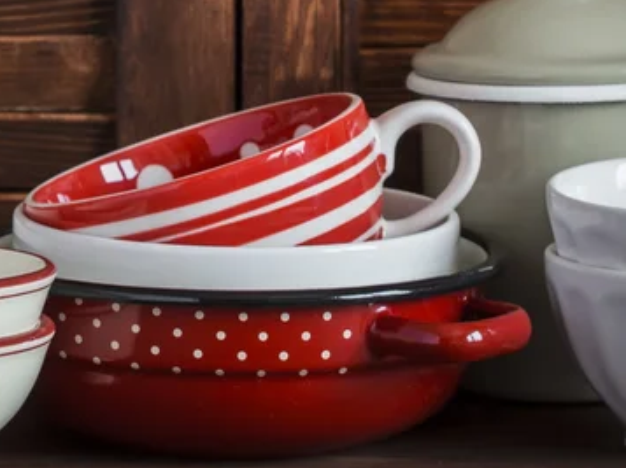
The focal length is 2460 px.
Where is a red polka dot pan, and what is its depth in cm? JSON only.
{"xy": [269, 363], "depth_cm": 103.5}
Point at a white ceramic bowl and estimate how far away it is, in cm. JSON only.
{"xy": [248, 258], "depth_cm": 103.6}
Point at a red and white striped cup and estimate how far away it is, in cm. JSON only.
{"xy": [258, 177], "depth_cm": 105.4}
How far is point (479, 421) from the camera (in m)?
1.134
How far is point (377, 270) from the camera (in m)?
1.051
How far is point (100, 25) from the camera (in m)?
1.287
